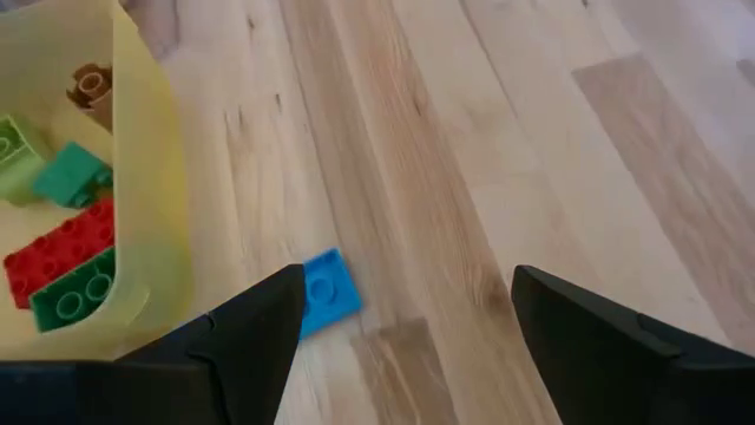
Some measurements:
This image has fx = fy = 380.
Let me know the depth of the blue block at pixel (x=334, y=301). around 0.19 m
left/right distance from the fingertips to the blue block at pixel (x=334, y=301) left by 0.03 m
To center the gripper's aim on the blue block at pixel (x=334, y=301), which vertical direction in the camera picture? down
